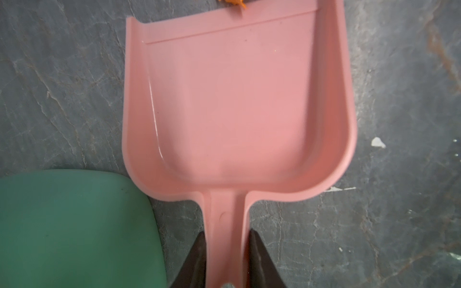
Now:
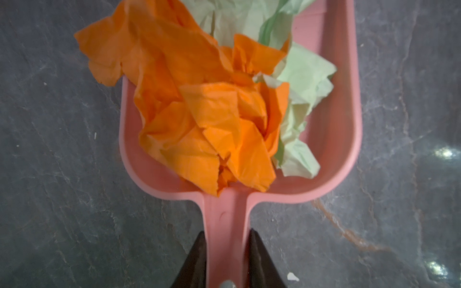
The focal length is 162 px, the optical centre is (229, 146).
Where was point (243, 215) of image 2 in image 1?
moved
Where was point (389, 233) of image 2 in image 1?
out of view
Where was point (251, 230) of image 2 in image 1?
on the gripper
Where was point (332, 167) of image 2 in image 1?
moved
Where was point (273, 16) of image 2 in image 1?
out of view
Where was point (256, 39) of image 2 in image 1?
out of view
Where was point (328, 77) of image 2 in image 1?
out of view
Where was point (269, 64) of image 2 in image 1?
out of view
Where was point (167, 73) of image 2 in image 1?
out of view
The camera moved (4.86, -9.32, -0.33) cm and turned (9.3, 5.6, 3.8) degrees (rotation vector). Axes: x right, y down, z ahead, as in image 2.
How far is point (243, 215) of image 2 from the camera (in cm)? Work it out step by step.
Same point in image 1: it moved, so can't triangulate
Depth by eye ≈ 8.5 cm
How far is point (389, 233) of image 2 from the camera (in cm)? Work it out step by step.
Same point in image 1: out of view, so can't triangulate
Depth by eye ≈ 12.8 cm
